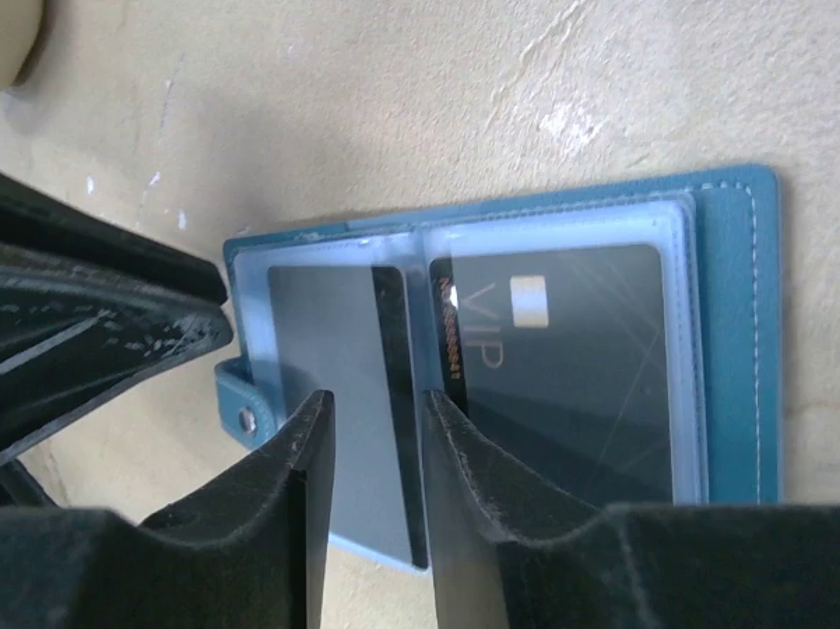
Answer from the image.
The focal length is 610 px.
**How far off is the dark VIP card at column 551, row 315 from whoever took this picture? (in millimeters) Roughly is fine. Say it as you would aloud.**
one hundred twenty-seven millimetres

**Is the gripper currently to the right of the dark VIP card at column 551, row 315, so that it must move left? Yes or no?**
no

